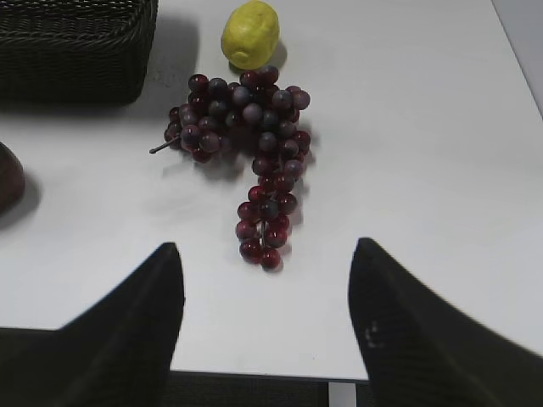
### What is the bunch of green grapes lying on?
The grapes are dark red, not green; they're on a white table.

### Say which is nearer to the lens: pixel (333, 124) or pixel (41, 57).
Pixel (41, 57) is in front.

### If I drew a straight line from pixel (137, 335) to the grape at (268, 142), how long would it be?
Straight line: 347 mm.

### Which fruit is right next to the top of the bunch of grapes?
A yellow fruit that looks like a lemon is next to the top of the grapes.

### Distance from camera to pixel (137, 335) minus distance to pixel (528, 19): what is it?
Close to -534 mm.

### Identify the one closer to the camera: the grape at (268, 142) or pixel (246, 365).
I'd say pixel (246, 365).

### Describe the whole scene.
A bunch of dark red grapes lies on a white tabletop, with a yellow fruit just behind it. A dark woven basket sits in the upper left corner, and a brownish-red rounded object is partly visible at the left edge. Two dark gripper fingers reach in from the bottom of the view.

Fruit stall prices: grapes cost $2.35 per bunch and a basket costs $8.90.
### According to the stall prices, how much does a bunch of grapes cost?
A bunch of grapes costs $2.35.

